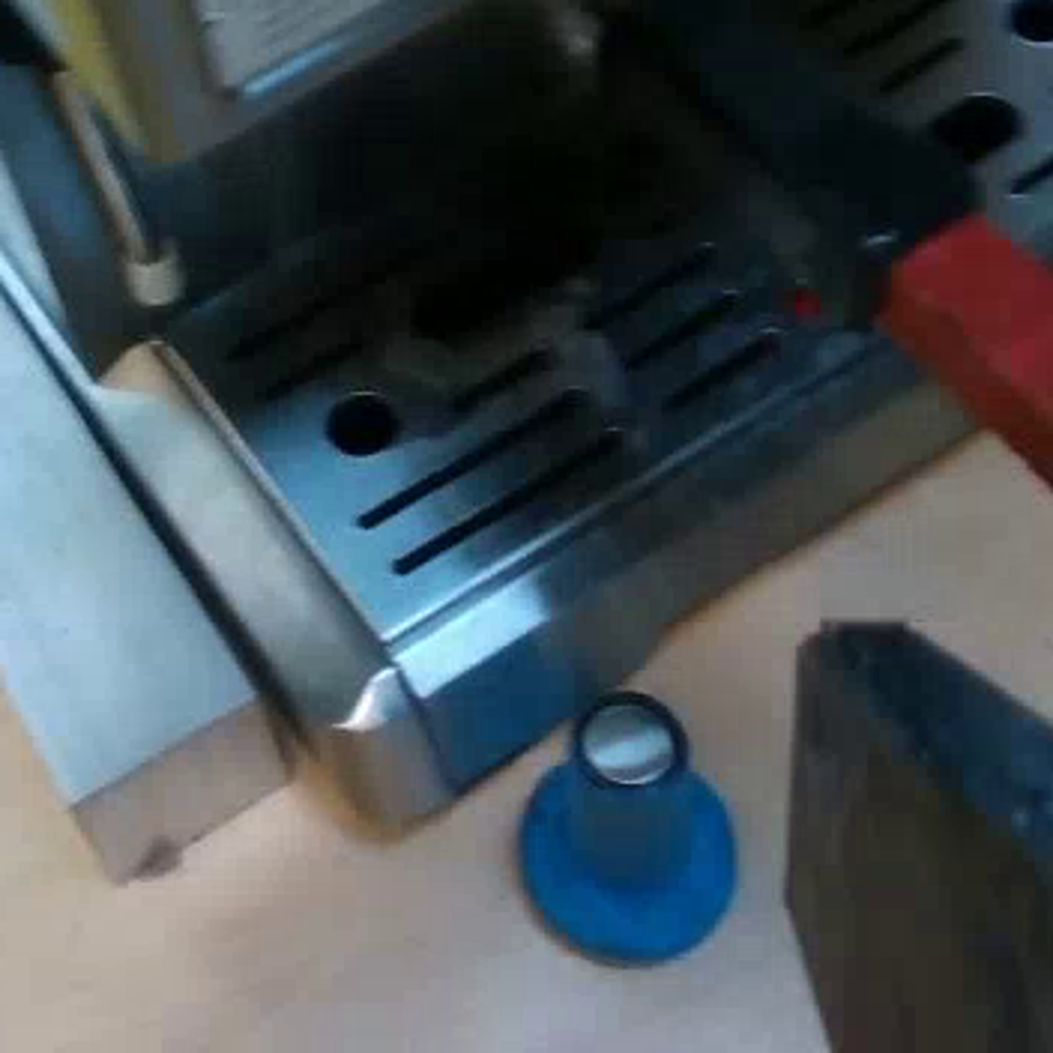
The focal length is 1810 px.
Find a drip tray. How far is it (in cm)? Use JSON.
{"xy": [533, 438], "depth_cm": 44.4}
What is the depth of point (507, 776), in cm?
45.3
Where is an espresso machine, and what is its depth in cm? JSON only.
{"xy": [554, 109], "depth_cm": 50.4}
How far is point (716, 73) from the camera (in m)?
0.312
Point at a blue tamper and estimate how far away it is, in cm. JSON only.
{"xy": [626, 845], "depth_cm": 39.5}
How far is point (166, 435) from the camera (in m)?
0.466
